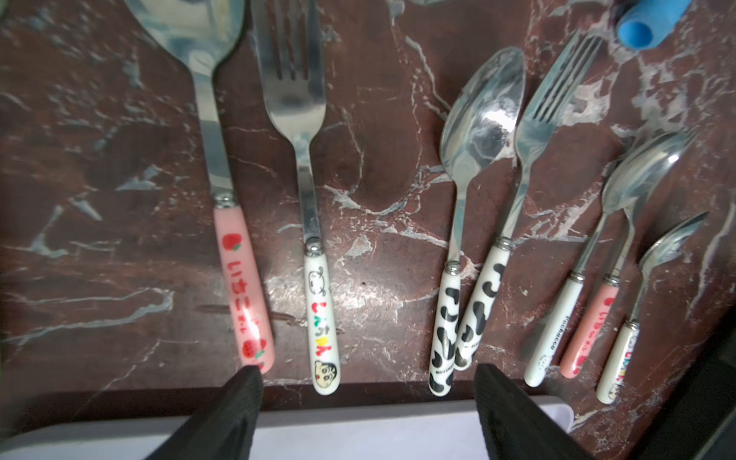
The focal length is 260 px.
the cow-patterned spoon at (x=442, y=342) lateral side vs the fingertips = right
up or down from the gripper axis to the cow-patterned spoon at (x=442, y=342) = down
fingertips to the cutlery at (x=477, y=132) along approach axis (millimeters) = 56
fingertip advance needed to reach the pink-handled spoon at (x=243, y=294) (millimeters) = 25
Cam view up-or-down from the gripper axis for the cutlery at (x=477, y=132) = up
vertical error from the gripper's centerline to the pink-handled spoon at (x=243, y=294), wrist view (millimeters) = up 14
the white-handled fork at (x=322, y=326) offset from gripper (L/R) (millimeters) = left 22
